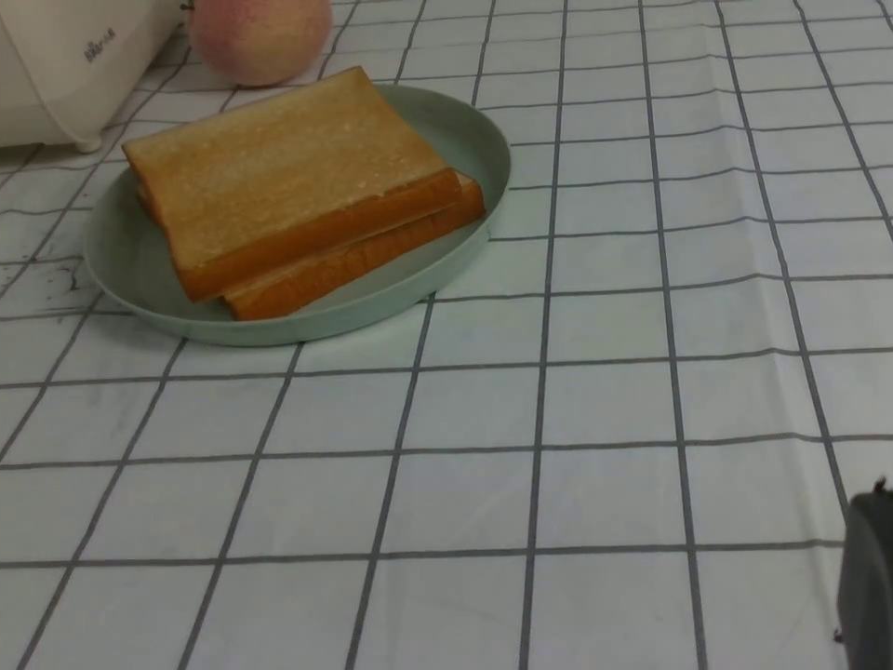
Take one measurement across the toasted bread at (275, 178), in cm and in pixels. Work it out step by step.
True size ≈ 10.8 cm
Opposite edges: (159, 224), (409, 126)
Size in pixels = √((409 - 159)² + (224 - 126)²) = 269 px
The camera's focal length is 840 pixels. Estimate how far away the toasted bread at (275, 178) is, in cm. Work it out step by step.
Depth = focal length × true size / size in pixels = 840 × 10.8 / 269 = 33.7 cm
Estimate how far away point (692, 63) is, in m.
0.460
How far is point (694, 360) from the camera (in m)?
0.301
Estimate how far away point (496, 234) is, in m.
0.366
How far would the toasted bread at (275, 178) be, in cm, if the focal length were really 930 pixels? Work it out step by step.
Depth = focal length × true size / size in pixels = 930 × 10.8 / 269 = 37.3 cm
